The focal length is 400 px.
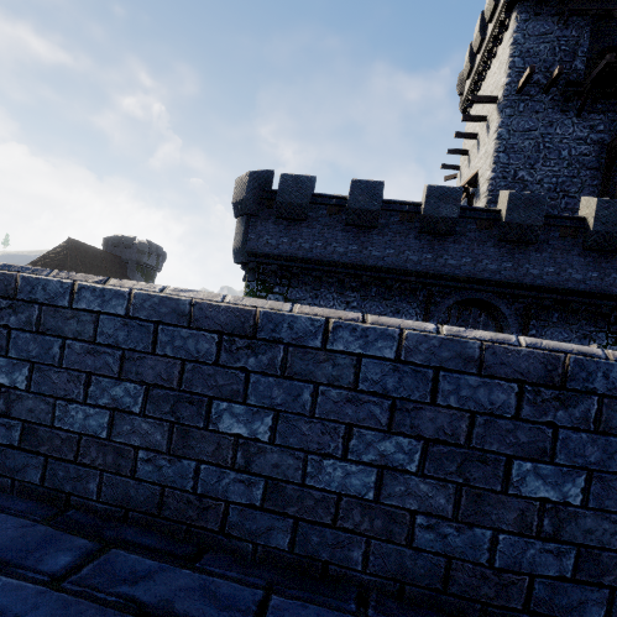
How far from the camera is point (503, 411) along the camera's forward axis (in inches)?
55.7

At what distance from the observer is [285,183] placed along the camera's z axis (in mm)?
17138

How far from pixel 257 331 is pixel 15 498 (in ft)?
4.29

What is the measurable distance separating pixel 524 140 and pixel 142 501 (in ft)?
81.8

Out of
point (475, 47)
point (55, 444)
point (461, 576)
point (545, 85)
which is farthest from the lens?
point (475, 47)

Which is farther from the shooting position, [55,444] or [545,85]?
[545,85]

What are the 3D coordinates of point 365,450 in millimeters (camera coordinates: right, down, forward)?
(210, 537, 1459)

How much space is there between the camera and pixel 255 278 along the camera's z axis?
1790 cm

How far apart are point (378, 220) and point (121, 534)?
54.3ft

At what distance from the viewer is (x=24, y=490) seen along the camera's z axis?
5.33 feet

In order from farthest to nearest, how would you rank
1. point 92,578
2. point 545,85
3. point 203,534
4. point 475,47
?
point 475,47 > point 545,85 > point 203,534 > point 92,578

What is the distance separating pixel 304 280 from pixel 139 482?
16.2 metres

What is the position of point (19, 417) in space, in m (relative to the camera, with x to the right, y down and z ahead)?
(-1.29, 0.49, 1.66)

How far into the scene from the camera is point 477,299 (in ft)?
55.2

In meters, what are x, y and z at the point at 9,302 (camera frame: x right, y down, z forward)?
(-1.36, -0.02, 1.72)

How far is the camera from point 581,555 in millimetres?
1374

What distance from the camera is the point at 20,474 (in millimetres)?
1634

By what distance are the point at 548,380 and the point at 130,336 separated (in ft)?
5.28

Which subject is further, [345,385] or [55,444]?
[55,444]

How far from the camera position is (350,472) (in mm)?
1457

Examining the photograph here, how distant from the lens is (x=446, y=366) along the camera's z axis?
4.77 ft

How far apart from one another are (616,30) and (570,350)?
2926 centimetres

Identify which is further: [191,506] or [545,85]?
[545,85]
